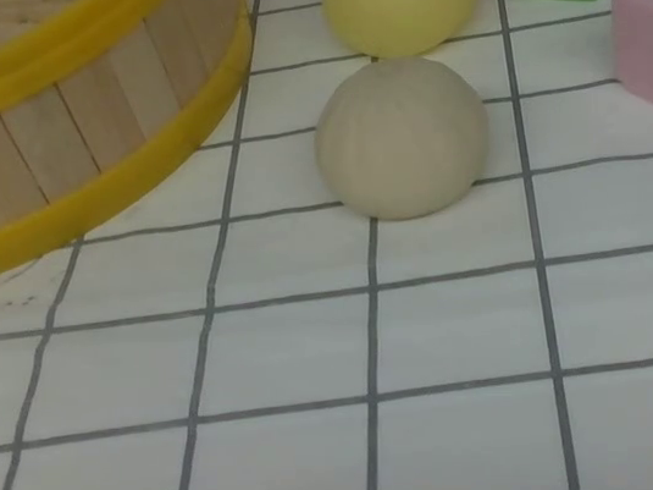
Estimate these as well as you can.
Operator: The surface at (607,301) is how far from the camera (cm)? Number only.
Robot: 28.5
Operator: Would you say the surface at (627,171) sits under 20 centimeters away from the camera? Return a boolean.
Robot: False
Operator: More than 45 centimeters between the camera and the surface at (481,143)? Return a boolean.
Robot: False
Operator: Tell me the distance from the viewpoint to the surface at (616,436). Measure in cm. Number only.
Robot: 25.5
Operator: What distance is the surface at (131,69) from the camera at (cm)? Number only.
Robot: 34.4
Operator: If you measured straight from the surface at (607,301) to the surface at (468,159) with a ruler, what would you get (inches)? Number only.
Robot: 2.4
